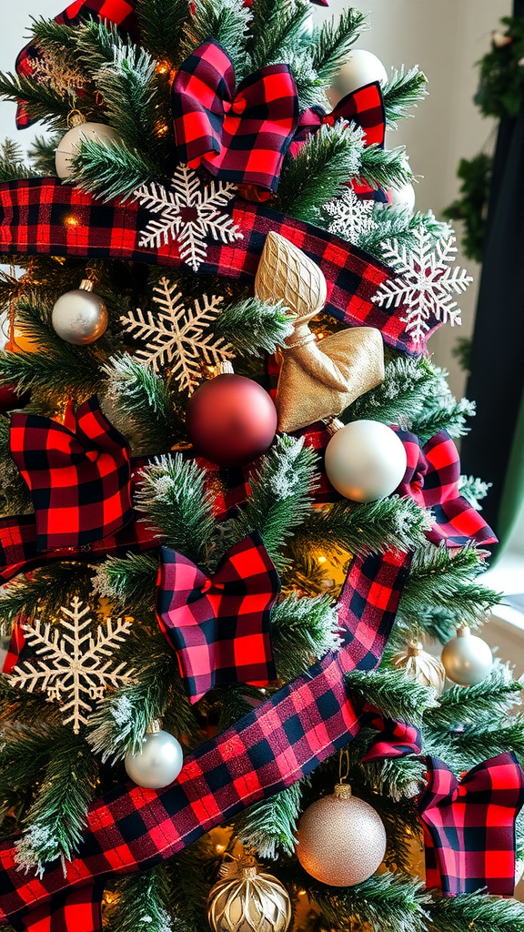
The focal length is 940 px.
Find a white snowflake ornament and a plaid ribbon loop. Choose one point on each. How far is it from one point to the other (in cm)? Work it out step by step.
White snowflake ornament: pixel (73, 662), depth ≈ 84.9 cm
Plaid ribbon loop: pixel (220, 617), depth ≈ 80.8 cm
Offset across the image ≈ 14.2 cm
Depth offset = 84.9 − 80.8 = 4.1 cm
Total distance = √(offset across the image² + depth offset²) = √(14.2² + 4.1²) = 14.8 cm
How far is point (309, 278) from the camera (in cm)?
89.3
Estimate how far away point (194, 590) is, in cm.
79.9
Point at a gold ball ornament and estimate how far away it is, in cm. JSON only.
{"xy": [340, 839], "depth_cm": 85.4}
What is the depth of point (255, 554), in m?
0.797
